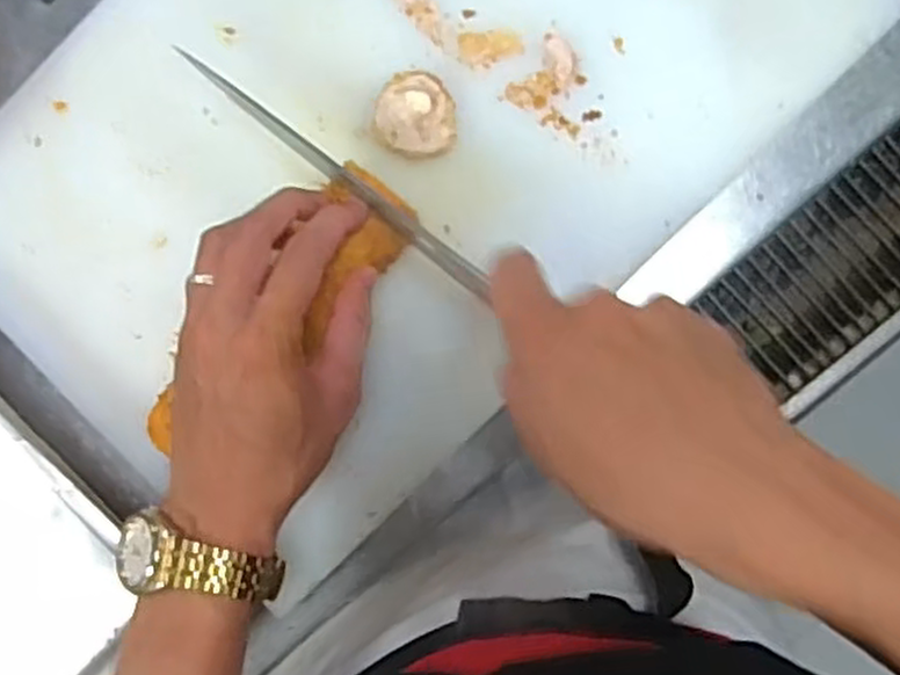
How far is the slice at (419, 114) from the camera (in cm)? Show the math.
Endpoints: (416, 69), (416, 160)
Actual size ≈ 4.7 cm
Size in pixels = 160 - 69 = 91 px
Focal length ≈ 880 px
Distance = focal length · actual size / size in pixels = 880 · 4.7 / 91 = 45.5 cm
